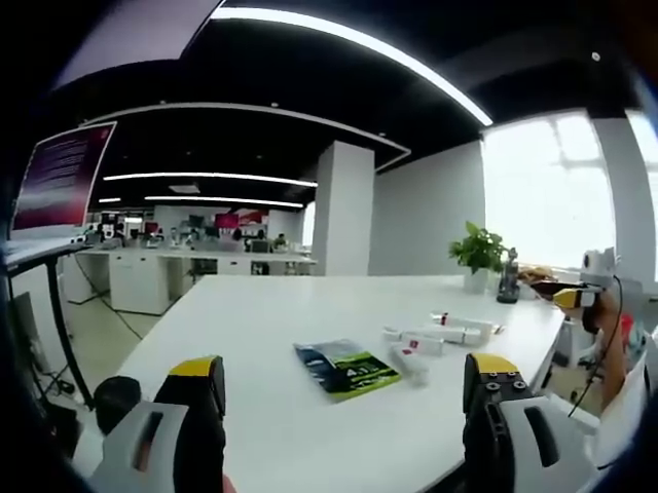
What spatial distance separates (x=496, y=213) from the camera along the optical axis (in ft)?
6.58

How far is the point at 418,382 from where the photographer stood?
0.26m

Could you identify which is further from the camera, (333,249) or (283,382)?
(333,249)

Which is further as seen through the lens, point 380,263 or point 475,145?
point 380,263

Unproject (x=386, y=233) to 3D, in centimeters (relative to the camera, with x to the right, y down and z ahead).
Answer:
(87.4, -47.4, 396.8)

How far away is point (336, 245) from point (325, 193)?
31.67 inches

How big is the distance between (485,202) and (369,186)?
1.72 metres

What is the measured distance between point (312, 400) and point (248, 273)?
230.7 cm

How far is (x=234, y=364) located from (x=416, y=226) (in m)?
3.33

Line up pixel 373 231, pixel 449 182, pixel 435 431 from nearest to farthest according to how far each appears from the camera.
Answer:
pixel 435 431 → pixel 449 182 → pixel 373 231

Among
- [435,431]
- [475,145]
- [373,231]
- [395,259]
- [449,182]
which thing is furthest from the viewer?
[373,231]

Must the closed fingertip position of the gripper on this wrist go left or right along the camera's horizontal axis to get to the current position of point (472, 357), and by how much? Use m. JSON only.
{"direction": "right", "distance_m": 0.075}

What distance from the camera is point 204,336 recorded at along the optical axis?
1.135 feet

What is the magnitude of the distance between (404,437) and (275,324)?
380 mm

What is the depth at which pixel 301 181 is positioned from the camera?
4717 mm

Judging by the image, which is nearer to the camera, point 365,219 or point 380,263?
point 365,219

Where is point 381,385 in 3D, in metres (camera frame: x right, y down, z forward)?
(0.058, 0.172, 0.257)

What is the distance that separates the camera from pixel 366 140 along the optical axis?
2.98 metres

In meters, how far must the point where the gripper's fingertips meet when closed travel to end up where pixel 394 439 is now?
0.15

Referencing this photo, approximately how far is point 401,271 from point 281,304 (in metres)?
3.13

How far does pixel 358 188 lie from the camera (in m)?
3.10

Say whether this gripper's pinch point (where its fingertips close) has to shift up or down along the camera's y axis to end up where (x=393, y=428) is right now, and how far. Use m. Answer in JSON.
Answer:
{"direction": "down", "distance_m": 0.129}

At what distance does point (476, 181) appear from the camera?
2203 millimetres

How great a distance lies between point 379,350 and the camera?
0.37 metres

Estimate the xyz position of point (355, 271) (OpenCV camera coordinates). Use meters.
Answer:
(0.237, 0.181, 3.164)

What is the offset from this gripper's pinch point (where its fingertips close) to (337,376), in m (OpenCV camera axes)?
(0.001, 0.115, 0.152)

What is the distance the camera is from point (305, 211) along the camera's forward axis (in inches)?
201.47
